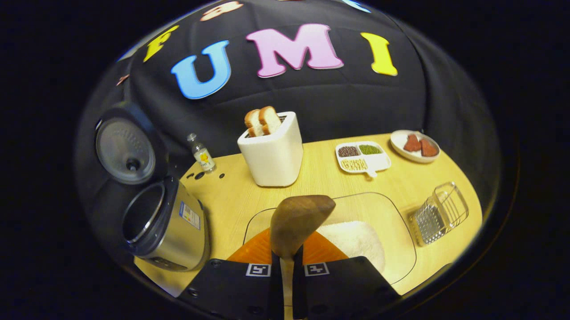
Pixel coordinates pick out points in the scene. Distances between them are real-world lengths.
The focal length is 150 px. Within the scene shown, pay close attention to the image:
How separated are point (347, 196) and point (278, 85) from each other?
52.7cm

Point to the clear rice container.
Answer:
(403, 240)

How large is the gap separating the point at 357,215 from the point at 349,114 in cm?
51.9

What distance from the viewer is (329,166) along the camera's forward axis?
40.9 cm

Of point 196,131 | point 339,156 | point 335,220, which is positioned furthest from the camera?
point 196,131

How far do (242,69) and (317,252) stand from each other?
0.670 meters

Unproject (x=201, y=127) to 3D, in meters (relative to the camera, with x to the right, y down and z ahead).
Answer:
(-0.414, -0.200, 0.599)

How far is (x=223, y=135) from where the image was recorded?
0.636m

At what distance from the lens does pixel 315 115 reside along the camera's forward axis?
0.586 metres

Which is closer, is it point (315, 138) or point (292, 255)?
point (292, 255)

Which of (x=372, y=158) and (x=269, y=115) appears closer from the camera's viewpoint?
(x=269, y=115)

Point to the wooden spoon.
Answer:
(297,220)

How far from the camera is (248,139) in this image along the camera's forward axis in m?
0.310

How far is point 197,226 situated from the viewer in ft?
0.787

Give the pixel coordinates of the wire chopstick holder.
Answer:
[438,213]

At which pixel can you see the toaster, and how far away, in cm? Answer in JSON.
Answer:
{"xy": [273, 150], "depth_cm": 30.6}

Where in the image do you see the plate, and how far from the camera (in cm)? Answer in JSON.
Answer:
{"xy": [401, 141], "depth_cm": 40.2}

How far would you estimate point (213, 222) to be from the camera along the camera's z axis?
314 mm

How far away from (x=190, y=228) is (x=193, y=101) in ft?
2.042

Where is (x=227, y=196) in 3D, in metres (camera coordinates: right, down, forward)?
(-0.176, 0.113, 0.394)

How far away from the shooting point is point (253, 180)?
0.437 meters

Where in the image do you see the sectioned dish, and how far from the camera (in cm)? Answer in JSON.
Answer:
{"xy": [363, 156], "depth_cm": 38.9}

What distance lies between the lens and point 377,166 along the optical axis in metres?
0.336
